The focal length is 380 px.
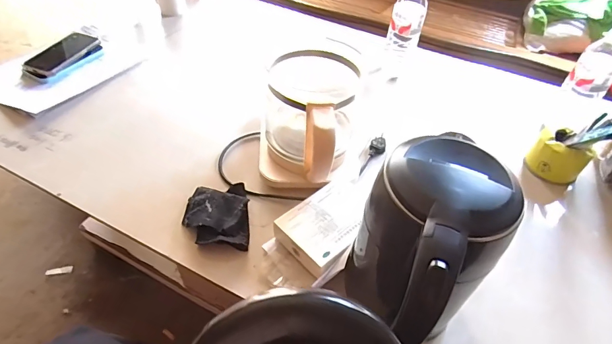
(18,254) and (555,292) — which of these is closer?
(555,292)

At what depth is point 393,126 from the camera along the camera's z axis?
0.769 m

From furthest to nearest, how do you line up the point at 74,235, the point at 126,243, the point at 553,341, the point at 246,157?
the point at 74,235 → the point at 126,243 → the point at 246,157 → the point at 553,341

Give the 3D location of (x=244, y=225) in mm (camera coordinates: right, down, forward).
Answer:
(-94, 83, 588)

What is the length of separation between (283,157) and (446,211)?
355mm

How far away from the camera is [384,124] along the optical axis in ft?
2.509

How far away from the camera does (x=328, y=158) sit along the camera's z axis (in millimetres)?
512

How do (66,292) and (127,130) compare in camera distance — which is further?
(66,292)

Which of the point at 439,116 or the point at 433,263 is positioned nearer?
the point at 433,263

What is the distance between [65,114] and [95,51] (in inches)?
8.29

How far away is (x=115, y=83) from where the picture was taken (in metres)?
0.824

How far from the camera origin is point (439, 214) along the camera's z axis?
1.065 feet

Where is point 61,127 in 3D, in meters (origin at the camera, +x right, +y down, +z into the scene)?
(-0.469, -0.085, 0.733)

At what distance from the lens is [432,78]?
88.8 centimetres

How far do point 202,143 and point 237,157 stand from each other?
8.4cm

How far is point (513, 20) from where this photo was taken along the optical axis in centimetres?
162.3

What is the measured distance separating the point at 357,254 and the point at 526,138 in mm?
536

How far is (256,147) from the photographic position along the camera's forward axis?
700 millimetres

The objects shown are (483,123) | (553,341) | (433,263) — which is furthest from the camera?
(483,123)

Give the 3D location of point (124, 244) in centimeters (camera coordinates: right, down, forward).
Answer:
(-44.7, 17.9, 94.1)

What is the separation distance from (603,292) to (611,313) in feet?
0.094

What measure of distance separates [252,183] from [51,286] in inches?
27.57

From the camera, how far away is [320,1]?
1.536m
